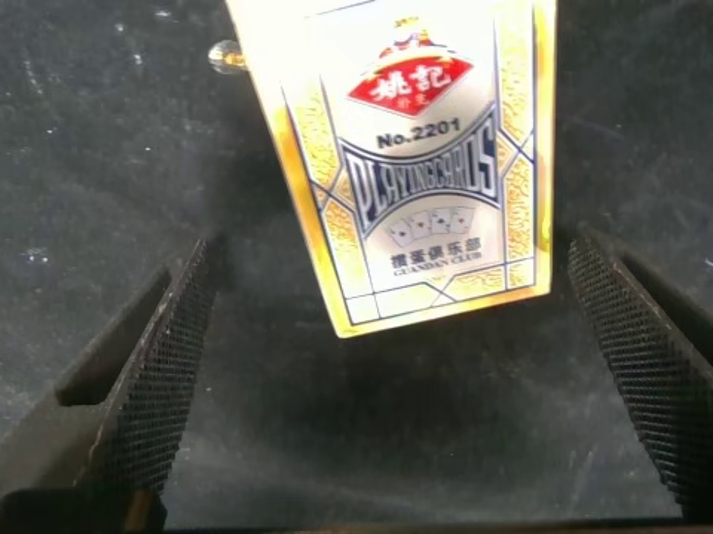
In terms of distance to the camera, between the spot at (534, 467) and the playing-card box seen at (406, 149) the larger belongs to the spot at (534, 467).
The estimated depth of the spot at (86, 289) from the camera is 0.134 m.
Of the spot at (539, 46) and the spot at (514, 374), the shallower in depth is the spot at (539, 46).
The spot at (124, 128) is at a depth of 0.112 m.
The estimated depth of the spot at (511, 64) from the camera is 0.094 m.
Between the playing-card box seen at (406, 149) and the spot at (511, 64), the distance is 0.026 m.
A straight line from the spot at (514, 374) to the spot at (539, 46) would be 0.113 m long.
